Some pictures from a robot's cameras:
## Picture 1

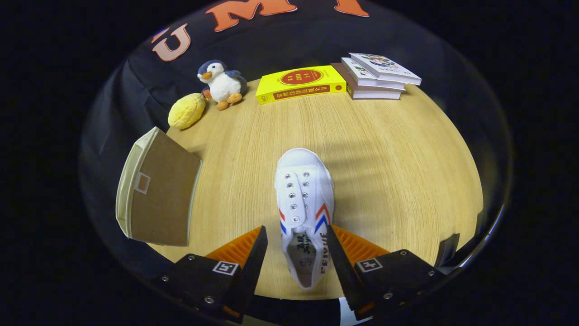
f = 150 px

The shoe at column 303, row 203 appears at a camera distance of 17.9 centimetres.
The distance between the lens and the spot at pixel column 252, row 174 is 29.0 centimetres.
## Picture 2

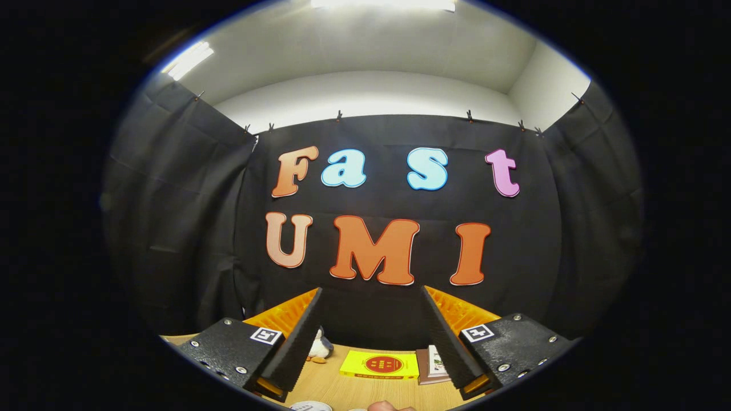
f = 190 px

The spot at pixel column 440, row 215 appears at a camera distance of 69.9 centimetres.
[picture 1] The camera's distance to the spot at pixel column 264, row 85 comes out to 38.5 centimetres.
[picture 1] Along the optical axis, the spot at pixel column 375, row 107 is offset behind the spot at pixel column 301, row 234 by 14.5 centimetres.
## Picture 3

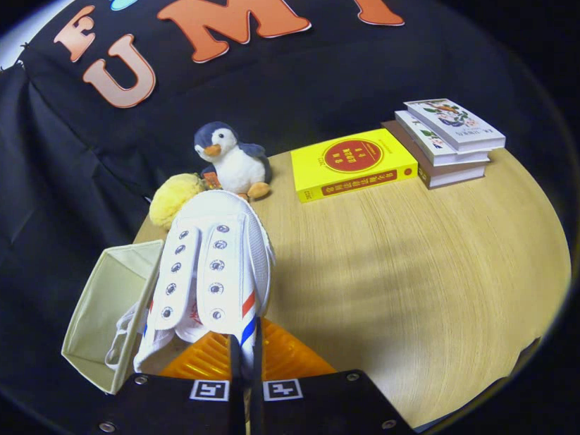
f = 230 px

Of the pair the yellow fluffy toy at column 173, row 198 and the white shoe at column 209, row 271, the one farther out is the yellow fluffy toy.
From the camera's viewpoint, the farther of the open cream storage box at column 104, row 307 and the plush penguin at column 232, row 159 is the plush penguin.
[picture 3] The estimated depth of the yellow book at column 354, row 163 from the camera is 46.1 centimetres.
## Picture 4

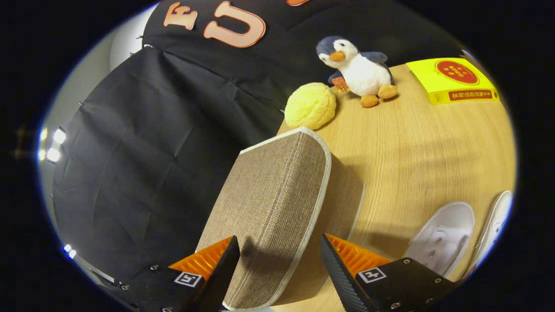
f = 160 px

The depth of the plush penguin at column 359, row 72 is 29.8 centimetres.
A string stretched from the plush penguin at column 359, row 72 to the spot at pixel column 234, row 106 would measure 76.7 centimetres.
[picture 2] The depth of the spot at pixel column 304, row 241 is 82.1 centimetres.
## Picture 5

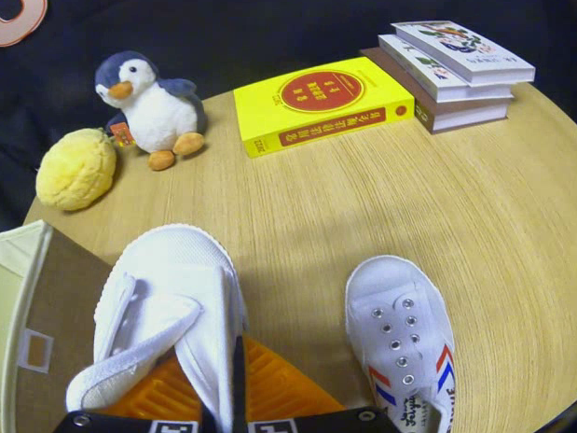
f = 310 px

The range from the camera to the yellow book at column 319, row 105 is 41.5 centimetres.
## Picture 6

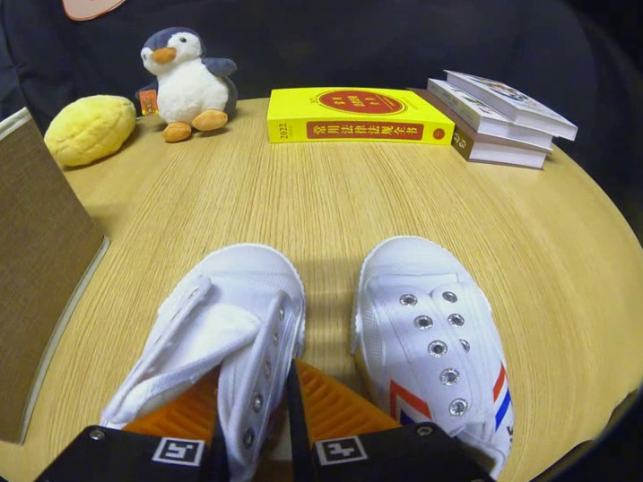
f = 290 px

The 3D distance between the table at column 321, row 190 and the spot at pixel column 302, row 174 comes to 3.9 centimetres.
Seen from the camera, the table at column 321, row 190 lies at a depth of 29.0 centimetres.
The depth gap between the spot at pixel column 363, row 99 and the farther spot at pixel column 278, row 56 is 10.9 centimetres.
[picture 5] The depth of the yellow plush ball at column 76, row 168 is 39.9 centimetres.
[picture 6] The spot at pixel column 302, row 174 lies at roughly 31.2 centimetres from the camera.
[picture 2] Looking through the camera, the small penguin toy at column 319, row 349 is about 45.2 centimetres away.
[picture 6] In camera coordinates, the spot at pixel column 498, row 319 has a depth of 18.7 centimetres.
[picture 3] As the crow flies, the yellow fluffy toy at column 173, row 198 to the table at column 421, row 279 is 53.6 centimetres.
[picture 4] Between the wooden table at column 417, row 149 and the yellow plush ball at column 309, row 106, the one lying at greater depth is the yellow plush ball.
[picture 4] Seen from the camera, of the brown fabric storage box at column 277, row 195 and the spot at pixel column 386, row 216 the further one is the spot at pixel column 386, row 216.
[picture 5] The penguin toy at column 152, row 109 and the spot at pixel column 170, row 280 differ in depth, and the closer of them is the spot at pixel column 170, row 280.
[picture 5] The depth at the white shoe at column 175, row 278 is 13.9 centimetres.
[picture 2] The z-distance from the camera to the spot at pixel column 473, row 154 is 71.6 centimetres.
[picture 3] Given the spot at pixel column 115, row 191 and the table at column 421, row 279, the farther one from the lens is the spot at pixel column 115, row 191.
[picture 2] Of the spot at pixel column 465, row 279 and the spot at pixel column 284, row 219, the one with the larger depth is the spot at pixel column 284, row 219.
